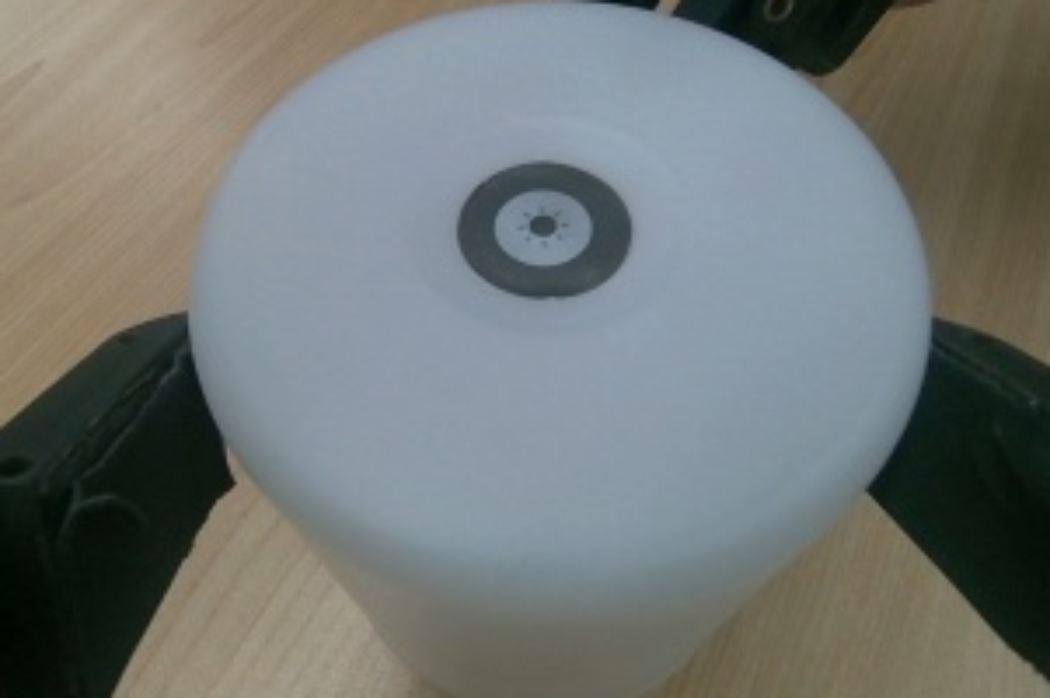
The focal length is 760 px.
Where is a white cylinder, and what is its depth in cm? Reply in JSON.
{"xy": [563, 305], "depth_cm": 6.8}
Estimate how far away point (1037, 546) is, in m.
0.067
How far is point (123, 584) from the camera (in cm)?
7.3
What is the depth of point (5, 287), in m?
0.237
